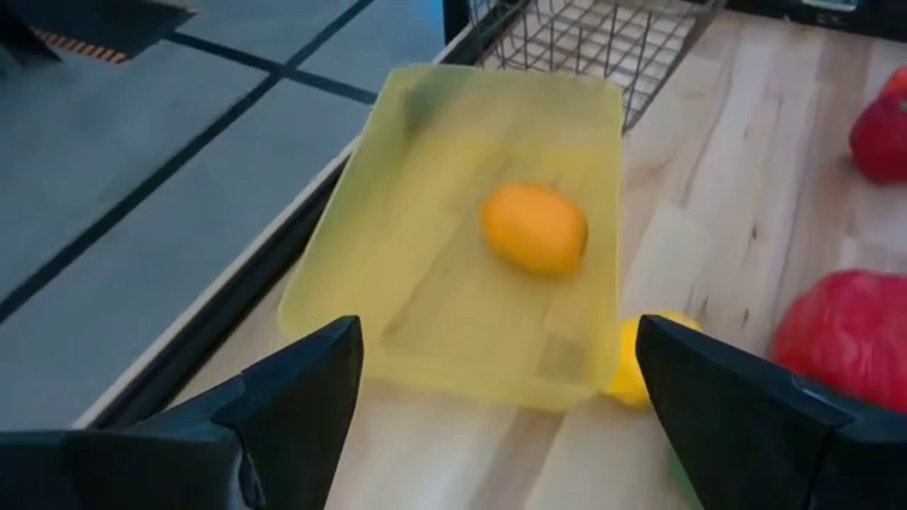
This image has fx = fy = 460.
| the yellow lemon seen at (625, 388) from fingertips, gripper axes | Right: 8.4 cm, down: 10.1 cm, forward: 12.1 cm. |
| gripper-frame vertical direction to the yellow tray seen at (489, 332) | Down. |
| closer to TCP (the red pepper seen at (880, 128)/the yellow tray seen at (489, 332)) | The yellow tray. |
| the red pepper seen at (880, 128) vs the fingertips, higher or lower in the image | Higher. |
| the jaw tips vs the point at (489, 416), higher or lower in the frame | Higher. |
